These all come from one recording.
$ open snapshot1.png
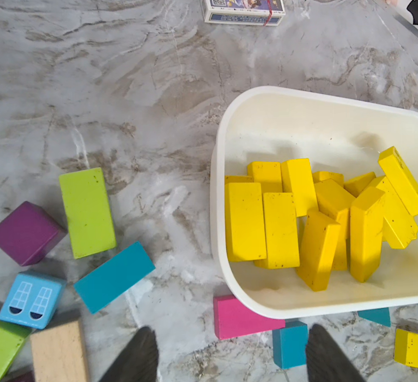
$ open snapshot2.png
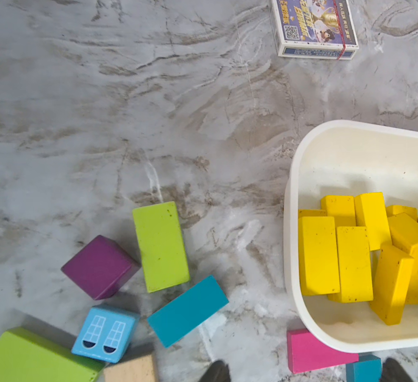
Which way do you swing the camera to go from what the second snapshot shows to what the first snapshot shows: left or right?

right

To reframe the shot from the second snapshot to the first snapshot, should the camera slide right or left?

right

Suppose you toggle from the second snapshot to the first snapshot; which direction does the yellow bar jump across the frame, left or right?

left

